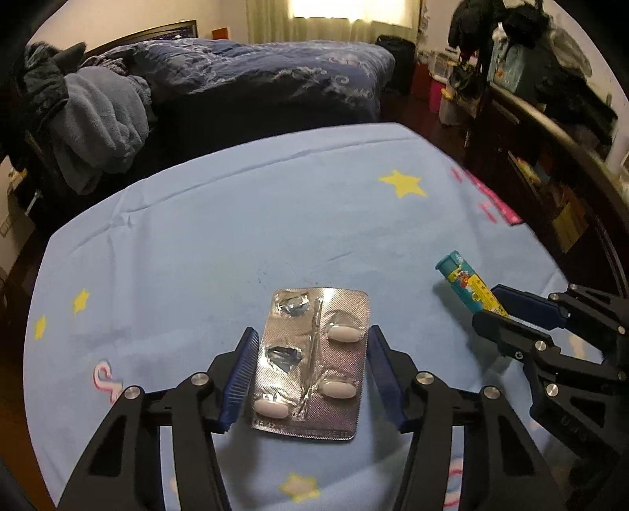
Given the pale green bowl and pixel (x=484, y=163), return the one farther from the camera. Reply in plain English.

There isn't a pale green bowl in this view.

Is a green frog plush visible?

nope

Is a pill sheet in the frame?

yep

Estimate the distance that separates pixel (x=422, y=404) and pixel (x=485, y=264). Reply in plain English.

roughly 15.5 centimeters

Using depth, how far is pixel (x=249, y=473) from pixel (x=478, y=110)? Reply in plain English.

Straight line: 200.0 centimeters.

